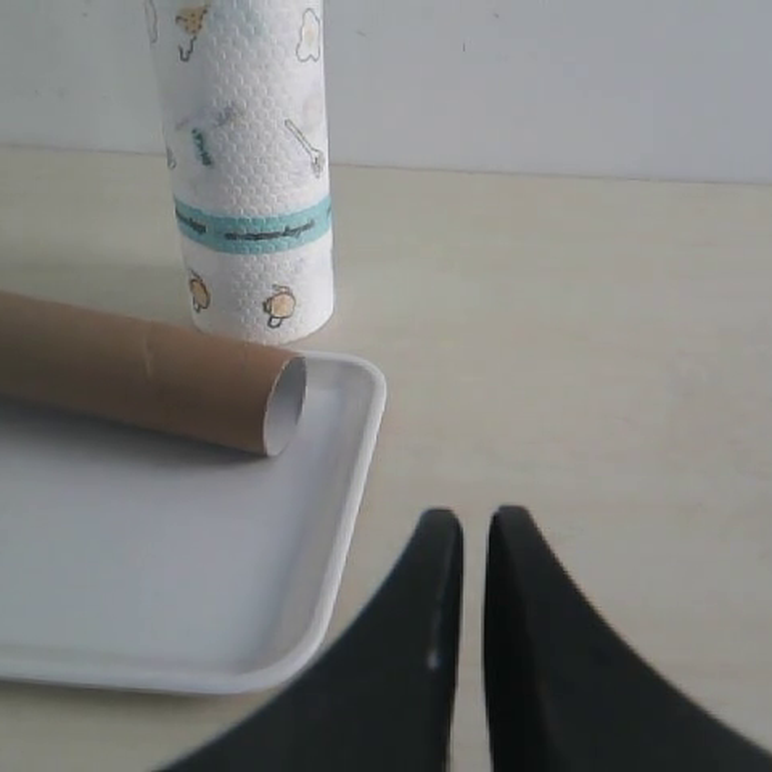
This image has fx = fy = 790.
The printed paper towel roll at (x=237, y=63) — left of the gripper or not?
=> yes
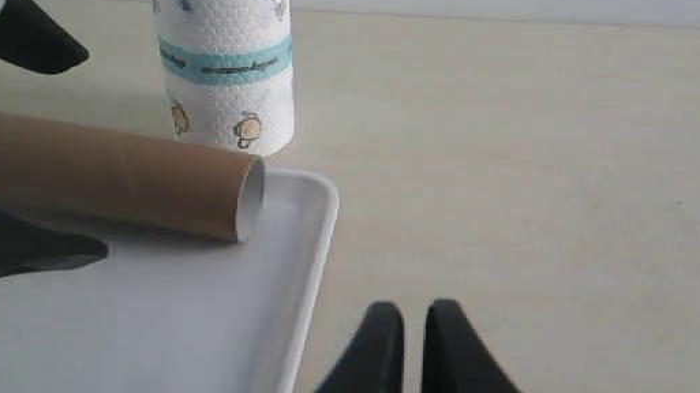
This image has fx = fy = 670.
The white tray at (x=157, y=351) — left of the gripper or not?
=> yes
